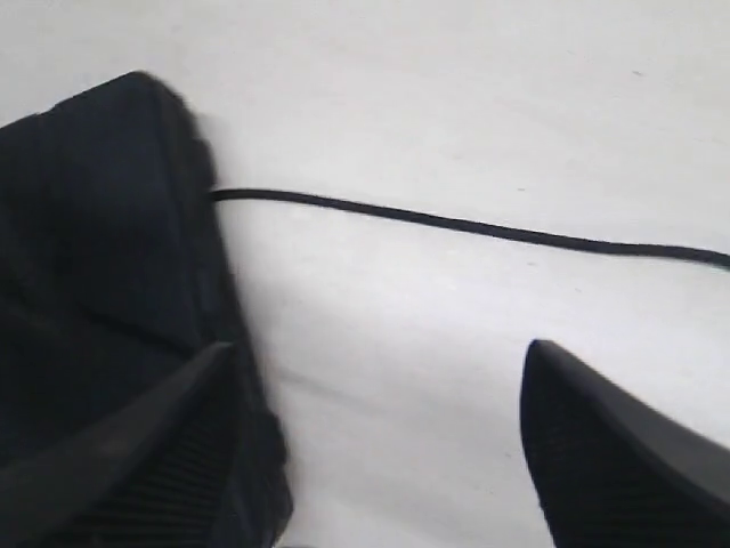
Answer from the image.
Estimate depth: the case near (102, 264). approximately 299mm
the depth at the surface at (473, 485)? approximately 303mm
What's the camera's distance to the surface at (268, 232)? approximately 350mm
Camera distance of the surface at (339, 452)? approximately 319mm
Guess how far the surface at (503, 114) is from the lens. approximately 336mm
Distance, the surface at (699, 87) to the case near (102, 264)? approximately 342mm
